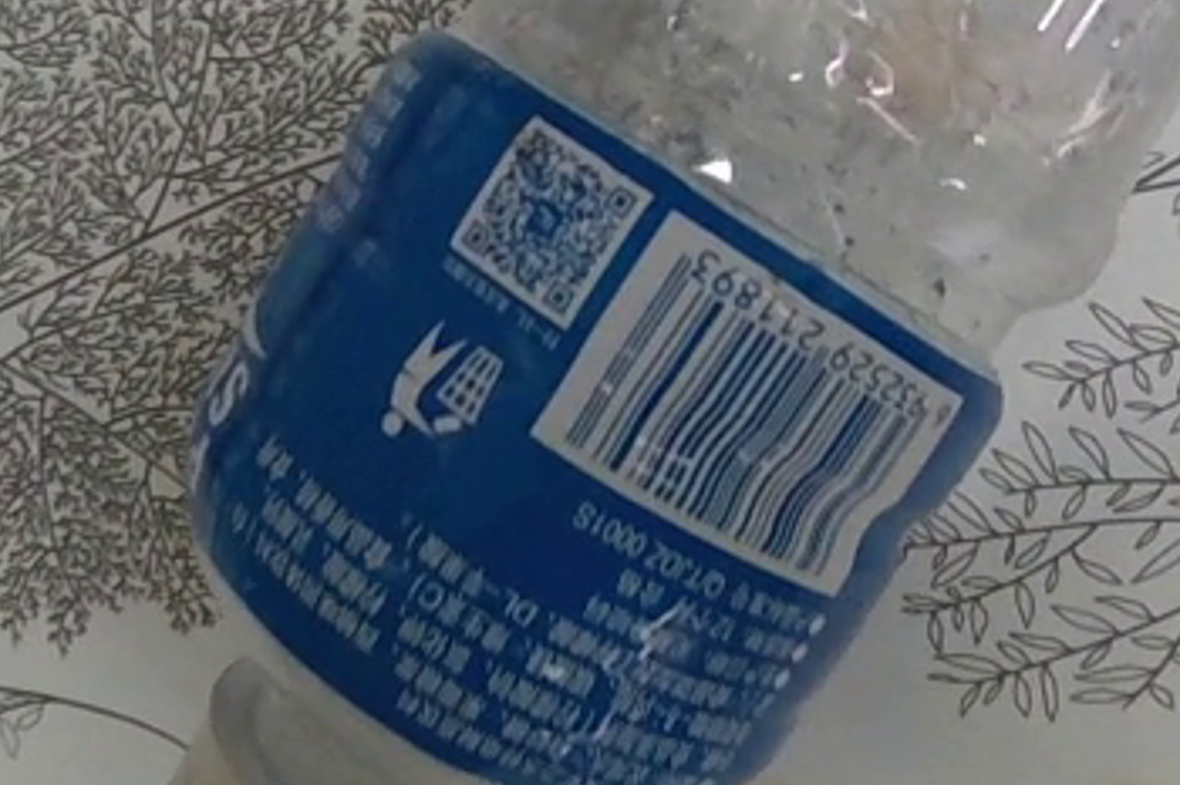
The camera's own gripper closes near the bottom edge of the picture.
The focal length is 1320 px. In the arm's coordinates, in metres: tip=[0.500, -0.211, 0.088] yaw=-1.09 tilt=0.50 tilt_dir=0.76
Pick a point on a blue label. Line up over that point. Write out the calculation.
Blue label: pixel (568, 469)
Going straight down, the gripper lands at: (588, 748)
Error right in the image ≈ -0.001 m
Error up in the image ≈ 0.021 m
Image right, in the arm's axes = (cos(yaw), sin(yaw)) = (cos(-1.09), sin(-1.09)) = (0.462, -0.887)
Image up, in the arm's axes = (-sin(yaw), cos(yaw)) = (0.887, 0.462)
Move = error right * image right + error up * image up = -0.001 * (0.462, -0.887) + 0.021 * (0.887, 0.462) = (0.018, 0.011) m
Goal = tip + move = (0.500, -0.211) + (0.018, 0.011) = (0.518, -0.200) m
Distance to move = sqrt(0.018^2 + 0.011^2) = 0.021 m
Lined up to begin with (within 0.02 m)? 0.021 >= 0.02, so no
